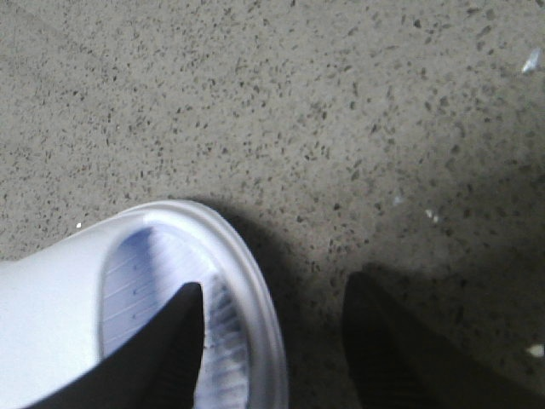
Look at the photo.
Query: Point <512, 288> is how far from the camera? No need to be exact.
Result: 0.11 m
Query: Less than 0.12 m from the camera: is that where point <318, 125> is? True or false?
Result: False
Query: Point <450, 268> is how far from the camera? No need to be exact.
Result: 0.12 m
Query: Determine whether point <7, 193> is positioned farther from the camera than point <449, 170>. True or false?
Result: True
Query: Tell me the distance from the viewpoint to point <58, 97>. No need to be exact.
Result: 0.24 m
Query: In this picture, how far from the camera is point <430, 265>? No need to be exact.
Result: 0.12 m
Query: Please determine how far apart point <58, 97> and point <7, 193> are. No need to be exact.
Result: 0.06 m
